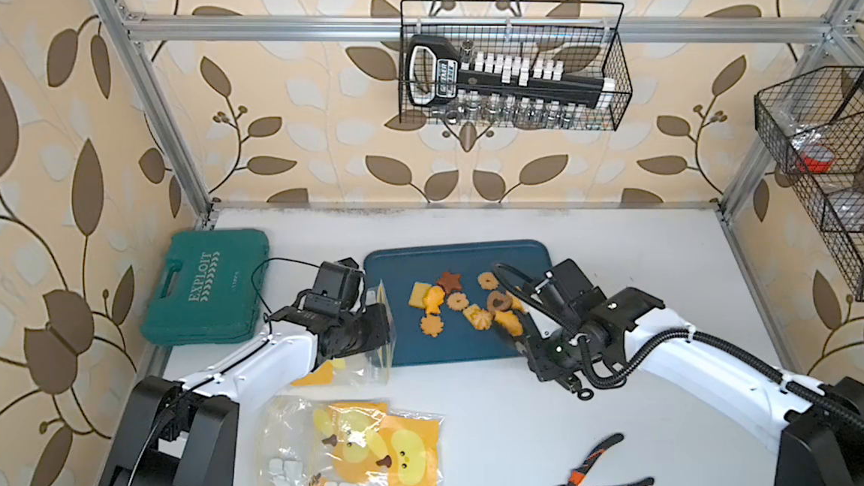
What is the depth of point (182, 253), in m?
1.08
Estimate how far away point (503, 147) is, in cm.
115.2
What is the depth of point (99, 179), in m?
0.92
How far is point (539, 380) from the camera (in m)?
0.77
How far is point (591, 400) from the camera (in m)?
0.78
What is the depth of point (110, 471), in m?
0.47
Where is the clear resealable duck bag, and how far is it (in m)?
(368, 369), 0.912 m
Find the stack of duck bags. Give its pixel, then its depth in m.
(346, 465), 0.854 m
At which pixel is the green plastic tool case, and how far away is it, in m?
(212, 282), 1.036 m
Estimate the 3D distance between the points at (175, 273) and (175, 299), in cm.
8.8
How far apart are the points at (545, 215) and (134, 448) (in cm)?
94.4
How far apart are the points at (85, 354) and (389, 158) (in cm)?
65.6
